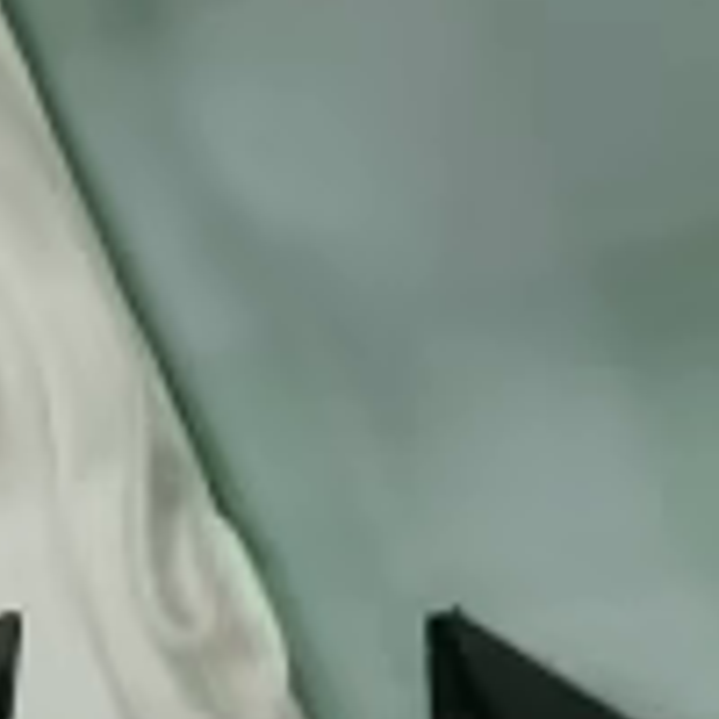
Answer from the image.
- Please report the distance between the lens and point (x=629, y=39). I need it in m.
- 0.168 metres
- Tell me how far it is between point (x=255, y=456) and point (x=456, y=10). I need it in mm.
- 72 millimetres
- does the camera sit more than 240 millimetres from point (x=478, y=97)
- no
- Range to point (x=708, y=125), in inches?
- 6.6 inches
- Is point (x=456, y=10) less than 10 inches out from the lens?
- yes
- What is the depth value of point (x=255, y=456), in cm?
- 22.3 centimetres
